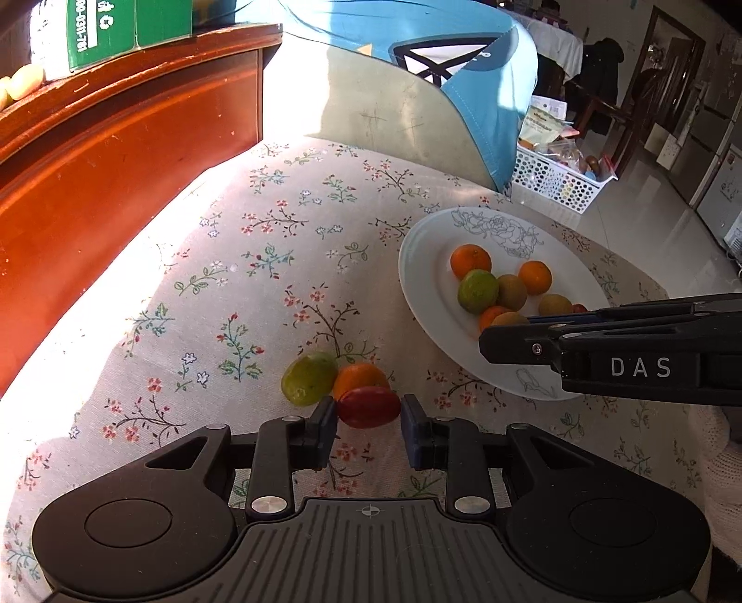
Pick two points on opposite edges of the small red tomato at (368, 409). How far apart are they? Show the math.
True size ≈ 1.8 cm
Edge pixels: (364, 386), (372, 427)
Apparent size = √((372 − 364)² + (427 − 386)²) = 42 px
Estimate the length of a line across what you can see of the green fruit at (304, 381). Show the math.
True size ≈ 3.5 cm
Edge pixels: (285, 396), (335, 359)
Apparent size = √((335 − 285)² + (396 − 359)²) = 62 px
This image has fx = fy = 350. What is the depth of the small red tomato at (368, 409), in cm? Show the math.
Depth = focal length × true size / apparent size = 350 × 1.8 / 42 = 15.0 cm
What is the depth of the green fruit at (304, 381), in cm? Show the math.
Depth = focal length × true size / apparent size = 350 × 3.5 / 62 = 19.8 cm
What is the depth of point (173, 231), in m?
0.271
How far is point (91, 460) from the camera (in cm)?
14.6
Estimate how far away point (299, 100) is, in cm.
36.5
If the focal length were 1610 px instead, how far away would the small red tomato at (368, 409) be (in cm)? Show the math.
Depth = focal length × true size / apparent size = 1610 × 1.8 / 42 = 69.0 cm
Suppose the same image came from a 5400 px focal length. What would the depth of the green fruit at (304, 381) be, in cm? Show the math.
Depth = focal length × true size / apparent size = 5400 × 3.5 / 62 = 304.8 cm
